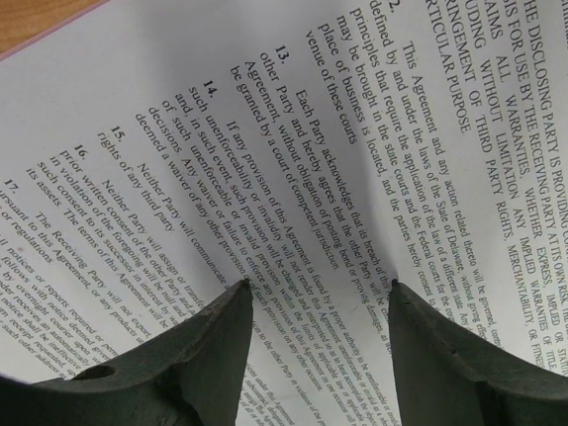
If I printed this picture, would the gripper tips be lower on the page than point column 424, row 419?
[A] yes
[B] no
B
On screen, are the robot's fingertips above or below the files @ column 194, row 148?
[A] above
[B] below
B
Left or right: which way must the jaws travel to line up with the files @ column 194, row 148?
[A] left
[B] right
A
